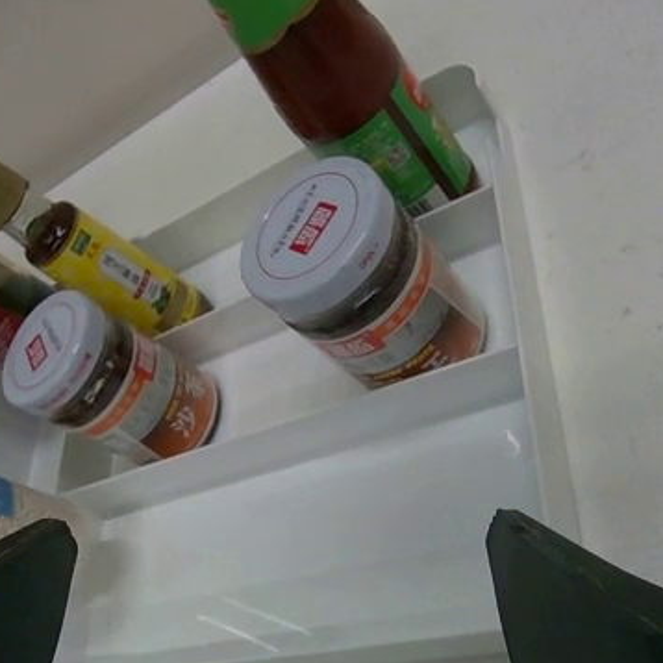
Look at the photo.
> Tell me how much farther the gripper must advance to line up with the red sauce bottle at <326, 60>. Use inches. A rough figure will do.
8 in
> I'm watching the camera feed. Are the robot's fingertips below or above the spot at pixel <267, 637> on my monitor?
Above
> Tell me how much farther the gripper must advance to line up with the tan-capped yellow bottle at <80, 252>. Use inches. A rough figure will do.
9 in
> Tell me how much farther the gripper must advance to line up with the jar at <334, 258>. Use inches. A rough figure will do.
5 in
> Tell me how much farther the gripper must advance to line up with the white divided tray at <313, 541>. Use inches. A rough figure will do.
4 in
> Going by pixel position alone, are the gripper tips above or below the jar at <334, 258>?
Below
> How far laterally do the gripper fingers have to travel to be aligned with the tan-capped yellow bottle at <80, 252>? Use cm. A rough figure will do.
Left: 10 cm
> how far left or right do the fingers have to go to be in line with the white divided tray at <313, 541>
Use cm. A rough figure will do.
Right: 1 cm
